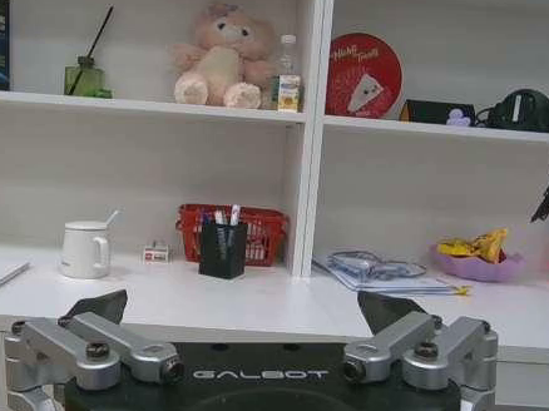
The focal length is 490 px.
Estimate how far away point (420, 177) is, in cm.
127.3
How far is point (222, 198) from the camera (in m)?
1.27
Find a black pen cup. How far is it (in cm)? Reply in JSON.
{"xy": [223, 247], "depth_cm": 98.3}
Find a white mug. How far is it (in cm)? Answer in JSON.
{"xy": [85, 249], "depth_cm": 90.4}
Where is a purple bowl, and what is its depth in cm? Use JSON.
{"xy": [475, 261], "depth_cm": 109.2}
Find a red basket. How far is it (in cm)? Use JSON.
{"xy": [257, 236], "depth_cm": 110.4}
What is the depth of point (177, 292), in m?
0.87
